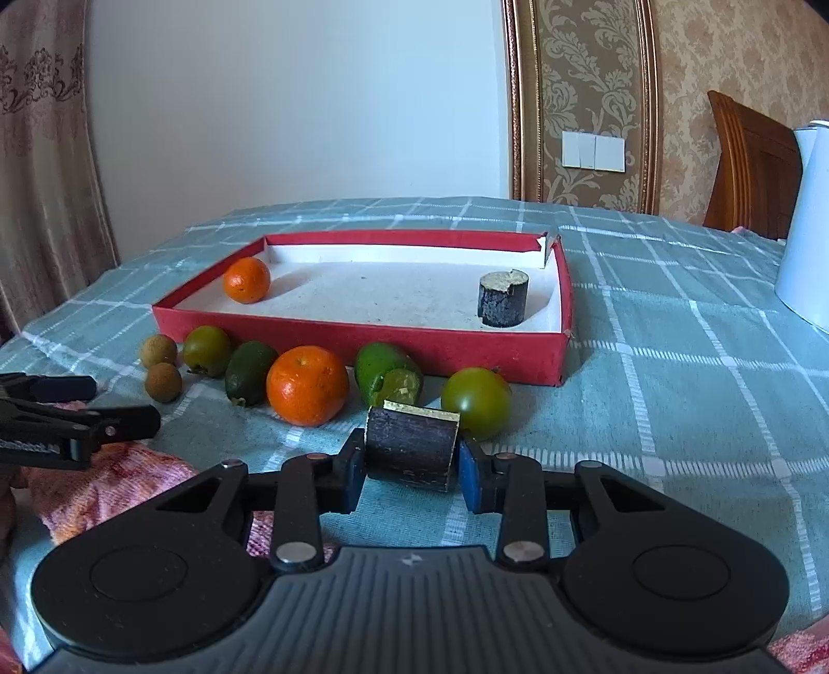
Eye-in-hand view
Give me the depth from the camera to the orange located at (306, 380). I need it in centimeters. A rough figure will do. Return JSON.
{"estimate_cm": 19}
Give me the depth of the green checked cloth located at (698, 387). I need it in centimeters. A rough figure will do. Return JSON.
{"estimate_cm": 20}
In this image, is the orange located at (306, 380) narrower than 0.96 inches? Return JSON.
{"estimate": false}
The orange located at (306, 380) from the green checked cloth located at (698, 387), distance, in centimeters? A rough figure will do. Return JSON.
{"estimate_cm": 24}
